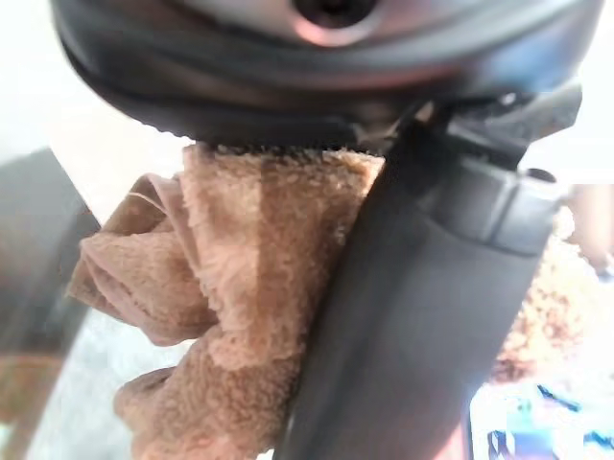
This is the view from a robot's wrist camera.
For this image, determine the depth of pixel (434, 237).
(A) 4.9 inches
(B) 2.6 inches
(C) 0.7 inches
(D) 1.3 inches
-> (B) 2.6 inches
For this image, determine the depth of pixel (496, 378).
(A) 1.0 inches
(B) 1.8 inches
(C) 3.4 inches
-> (C) 3.4 inches
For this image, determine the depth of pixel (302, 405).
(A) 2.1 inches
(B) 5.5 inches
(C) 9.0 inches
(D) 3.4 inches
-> (D) 3.4 inches
